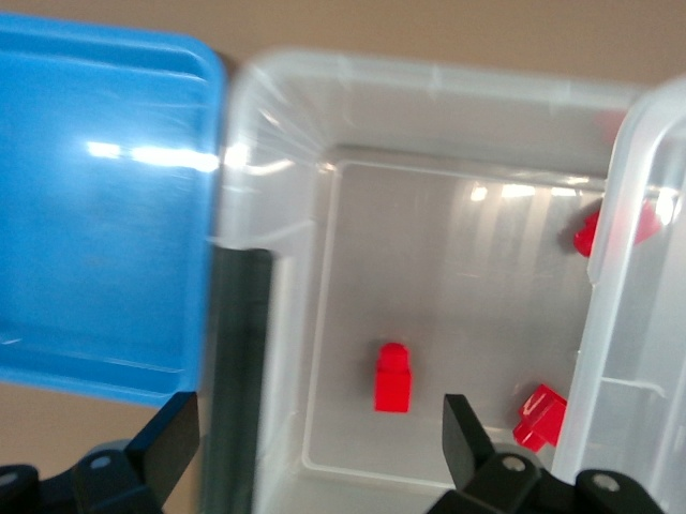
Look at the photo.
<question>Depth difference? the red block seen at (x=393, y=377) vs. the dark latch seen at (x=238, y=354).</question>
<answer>The red block seen at (x=393, y=377) is 14.0 cm farther back.</answer>
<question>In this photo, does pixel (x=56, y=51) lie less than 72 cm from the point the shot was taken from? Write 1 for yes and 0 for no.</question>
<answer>1</answer>
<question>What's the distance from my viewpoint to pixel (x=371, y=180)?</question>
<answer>That's 37.0 cm.</answer>
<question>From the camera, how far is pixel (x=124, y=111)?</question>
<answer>I'd estimate 37.3 cm.</answer>
